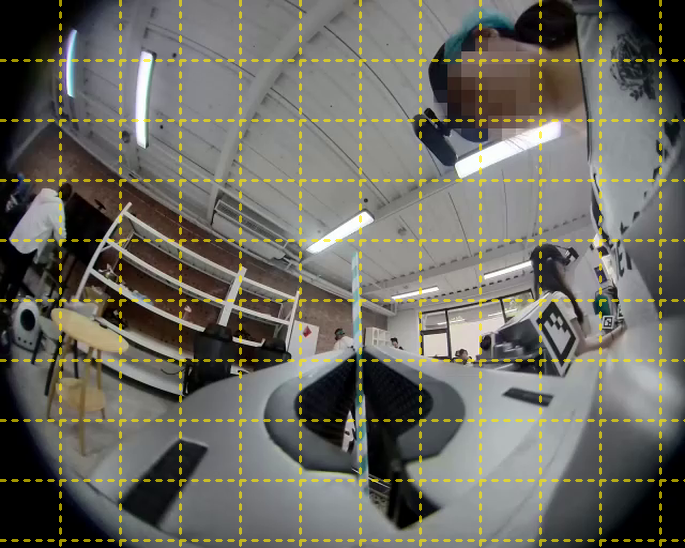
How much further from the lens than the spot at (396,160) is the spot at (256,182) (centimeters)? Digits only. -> 31
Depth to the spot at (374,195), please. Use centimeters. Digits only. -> 175
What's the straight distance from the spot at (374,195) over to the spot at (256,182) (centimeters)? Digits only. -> 144
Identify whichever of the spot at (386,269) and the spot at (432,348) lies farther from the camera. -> spot at (432,348)
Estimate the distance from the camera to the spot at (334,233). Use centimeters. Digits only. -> 186
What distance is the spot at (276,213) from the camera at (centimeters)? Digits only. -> 211
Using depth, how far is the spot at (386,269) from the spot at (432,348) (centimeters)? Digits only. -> 278
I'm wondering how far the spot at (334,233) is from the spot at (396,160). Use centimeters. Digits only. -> 103
